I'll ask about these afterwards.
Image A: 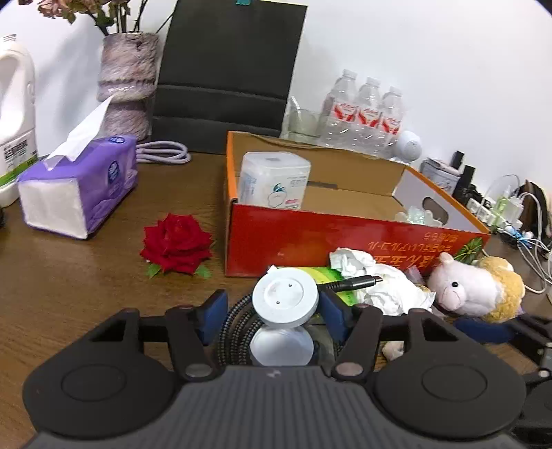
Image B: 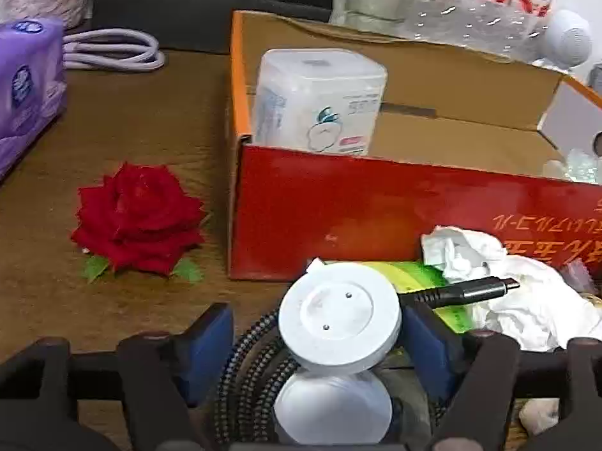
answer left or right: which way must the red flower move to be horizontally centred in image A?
Right.
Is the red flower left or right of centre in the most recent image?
Left.
